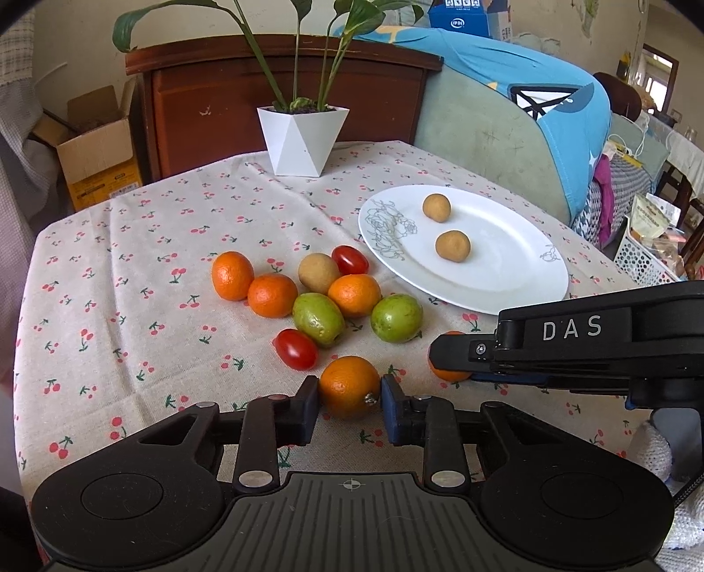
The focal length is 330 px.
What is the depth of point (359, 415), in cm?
15.0
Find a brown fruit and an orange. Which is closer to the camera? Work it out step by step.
Brown fruit: pixel (316, 273), depth ~ 21.3 cm
Orange: pixel (349, 386), depth ~ 14.1 cm
Compare the depths: 14.1 < 21.3
Closer: orange
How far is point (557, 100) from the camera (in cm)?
32.8
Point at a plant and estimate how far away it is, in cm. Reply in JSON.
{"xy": [302, 138], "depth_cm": 33.2}
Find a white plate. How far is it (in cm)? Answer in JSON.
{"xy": [518, 269], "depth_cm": 27.1}
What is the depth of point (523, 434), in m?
0.080
